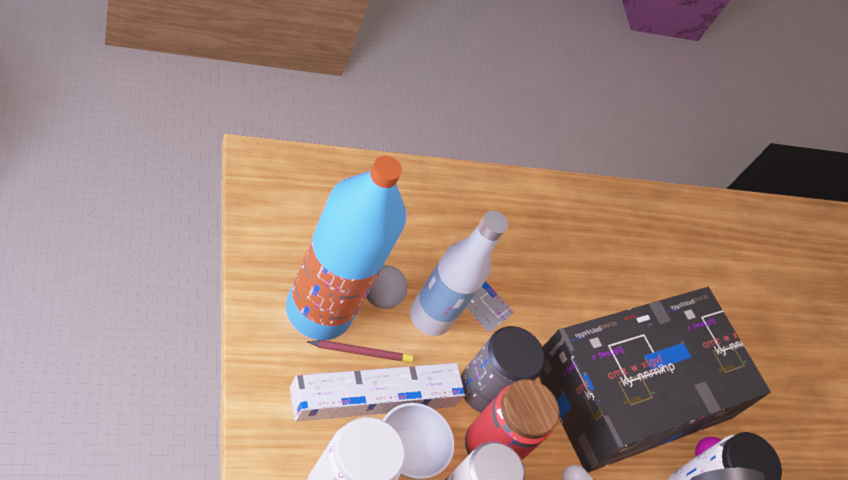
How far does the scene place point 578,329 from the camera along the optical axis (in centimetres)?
124.9

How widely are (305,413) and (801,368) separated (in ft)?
2.490

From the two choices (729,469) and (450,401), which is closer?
(729,469)

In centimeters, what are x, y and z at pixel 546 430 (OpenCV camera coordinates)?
(13.8, 21.5, 111.4)

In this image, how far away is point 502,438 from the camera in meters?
1.131

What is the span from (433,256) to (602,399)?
1.005ft

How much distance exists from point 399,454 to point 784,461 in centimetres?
61.8

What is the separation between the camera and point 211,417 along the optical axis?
2.095 m

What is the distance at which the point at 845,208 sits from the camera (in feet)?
5.495

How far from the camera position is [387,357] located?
4.070 feet

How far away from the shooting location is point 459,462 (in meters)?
1.204

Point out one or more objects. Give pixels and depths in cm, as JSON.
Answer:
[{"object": "ball", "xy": [388, 288], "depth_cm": 124.2}, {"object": "bowl", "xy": [422, 440], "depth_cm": 119.9}]

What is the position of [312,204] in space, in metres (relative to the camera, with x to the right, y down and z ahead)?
(-0.151, -0.048, 1.337)

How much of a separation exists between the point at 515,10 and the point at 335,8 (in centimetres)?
79.9

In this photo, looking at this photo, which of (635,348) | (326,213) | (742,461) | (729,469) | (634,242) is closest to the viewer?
(729,469)

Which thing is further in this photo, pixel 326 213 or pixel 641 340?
pixel 641 340

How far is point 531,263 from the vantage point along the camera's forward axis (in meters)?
1.401

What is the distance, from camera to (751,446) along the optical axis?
1173 millimetres
